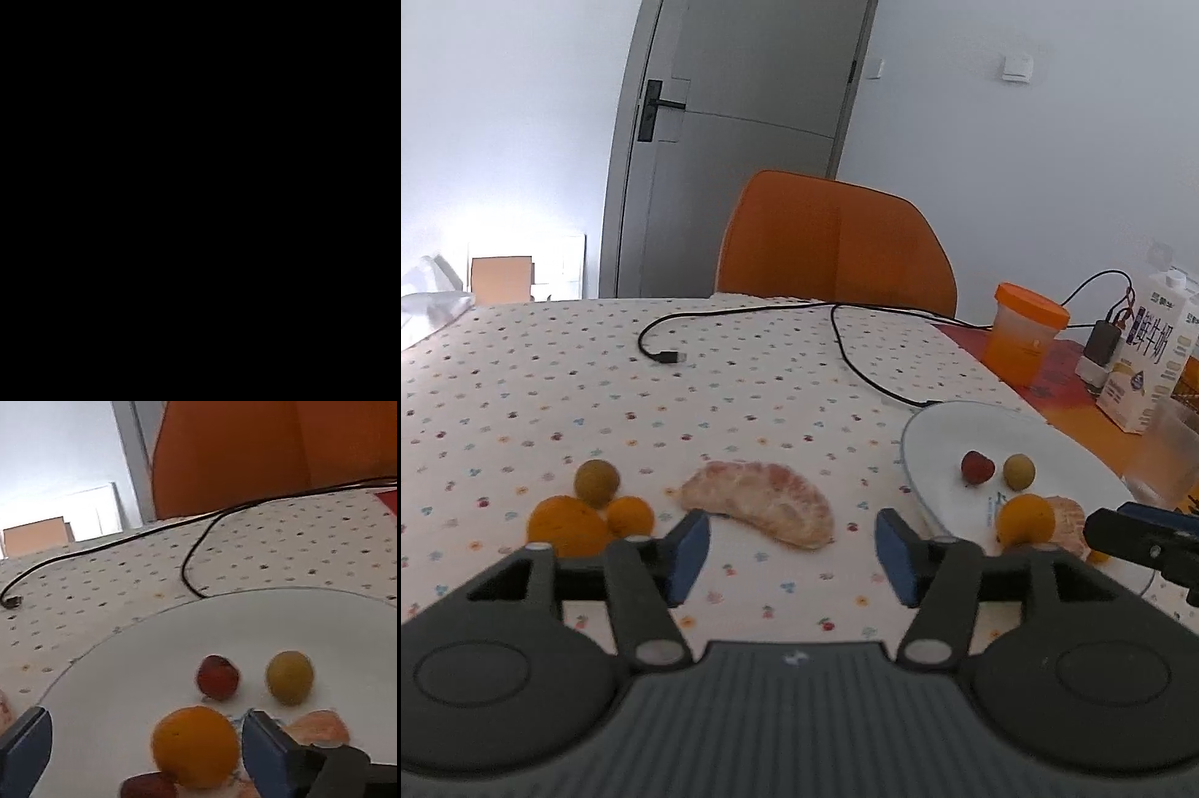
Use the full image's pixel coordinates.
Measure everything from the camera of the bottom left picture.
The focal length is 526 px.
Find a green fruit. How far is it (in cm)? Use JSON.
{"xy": [289, 676], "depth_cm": 25.5}
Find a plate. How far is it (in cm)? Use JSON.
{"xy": [376, 636], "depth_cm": 25.7}
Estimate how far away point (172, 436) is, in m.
0.743
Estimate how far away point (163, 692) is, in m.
0.289
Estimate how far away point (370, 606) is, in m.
0.269
